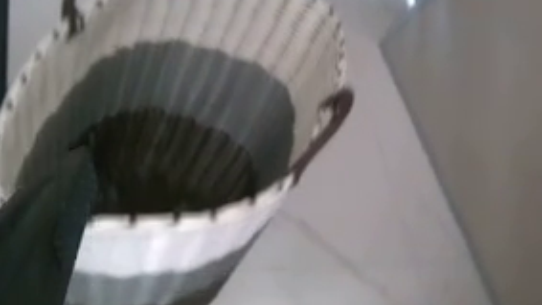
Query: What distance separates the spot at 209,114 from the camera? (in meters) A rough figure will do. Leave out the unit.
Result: 1.07
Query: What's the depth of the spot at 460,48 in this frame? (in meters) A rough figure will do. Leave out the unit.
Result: 1.38
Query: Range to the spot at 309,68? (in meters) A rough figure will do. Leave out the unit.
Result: 0.94
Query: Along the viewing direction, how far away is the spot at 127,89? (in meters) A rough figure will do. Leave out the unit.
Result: 0.98
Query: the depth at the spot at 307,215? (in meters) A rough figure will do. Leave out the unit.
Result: 1.23
